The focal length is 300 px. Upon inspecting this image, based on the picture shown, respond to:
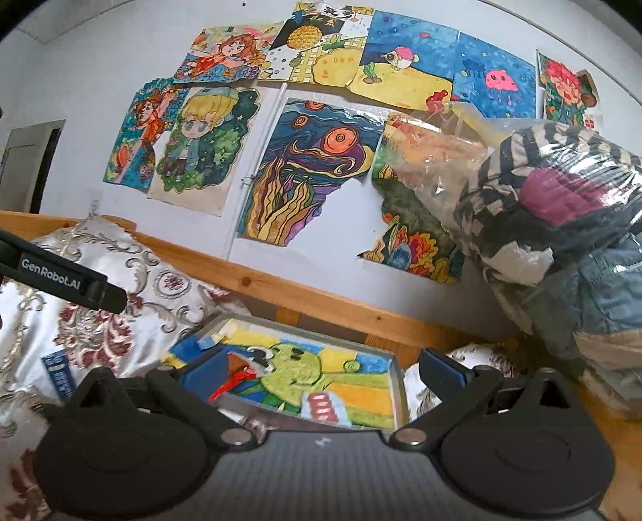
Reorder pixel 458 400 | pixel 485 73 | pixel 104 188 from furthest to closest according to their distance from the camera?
pixel 104 188 → pixel 485 73 → pixel 458 400

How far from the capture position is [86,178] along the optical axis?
74.6 centimetres

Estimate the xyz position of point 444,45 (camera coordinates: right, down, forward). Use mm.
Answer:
(336, -646, 587)

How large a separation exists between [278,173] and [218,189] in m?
0.158

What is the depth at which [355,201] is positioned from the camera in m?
0.643

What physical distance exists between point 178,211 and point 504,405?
78.7 cm

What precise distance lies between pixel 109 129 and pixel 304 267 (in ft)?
2.783

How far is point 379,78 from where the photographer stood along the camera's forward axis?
0.613 metres

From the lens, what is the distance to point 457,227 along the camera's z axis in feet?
1.447

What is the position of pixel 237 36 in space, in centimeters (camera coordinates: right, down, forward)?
(-26.3, -73.8, 65.8)

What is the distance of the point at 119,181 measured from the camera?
2.365ft

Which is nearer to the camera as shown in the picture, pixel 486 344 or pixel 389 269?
pixel 486 344

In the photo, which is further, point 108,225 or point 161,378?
point 108,225

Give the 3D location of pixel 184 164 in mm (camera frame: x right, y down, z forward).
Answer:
(-369, -302, 688)

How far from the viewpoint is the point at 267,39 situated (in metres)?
0.642

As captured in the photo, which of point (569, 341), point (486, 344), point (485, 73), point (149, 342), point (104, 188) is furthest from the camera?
point (104, 188)

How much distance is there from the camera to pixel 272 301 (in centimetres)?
60.5

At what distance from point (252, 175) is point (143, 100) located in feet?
1.749

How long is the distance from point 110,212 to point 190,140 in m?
0.346

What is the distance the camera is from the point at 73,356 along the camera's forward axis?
11.73 inches

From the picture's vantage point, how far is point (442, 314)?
24.74 inches

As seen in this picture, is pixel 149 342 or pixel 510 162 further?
pixel 149 342

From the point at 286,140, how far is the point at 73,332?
0.600 m
